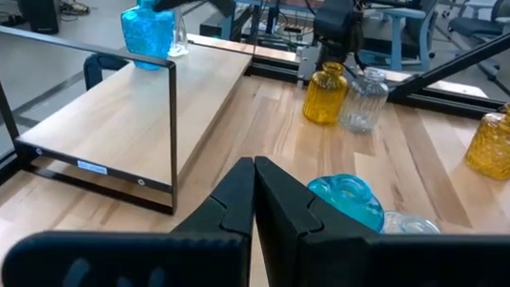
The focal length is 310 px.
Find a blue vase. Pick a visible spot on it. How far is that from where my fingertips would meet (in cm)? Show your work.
Where the fingertips would meet: pixel (256, 172), depth ≈ 11.0 cm
Blue vase: pixel (148, 26), depth ≈ 49.5 cm
Ahead = object depth - fingertip depth = 49.5 - 11.0 = 38.5 cm
Right of the fingertips ≈ -13.8 cm
Down from the fingertips ≈ -16.7 cm
Straight-line distance = sqrt(ahead^2 + right^2 + down^2) = sqrt(38.5^2 + (-13.8)^2 + (-16.7)^2) = 44.2 cm
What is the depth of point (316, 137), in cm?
49.7
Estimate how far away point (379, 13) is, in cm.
213.7
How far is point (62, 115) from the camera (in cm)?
40.5
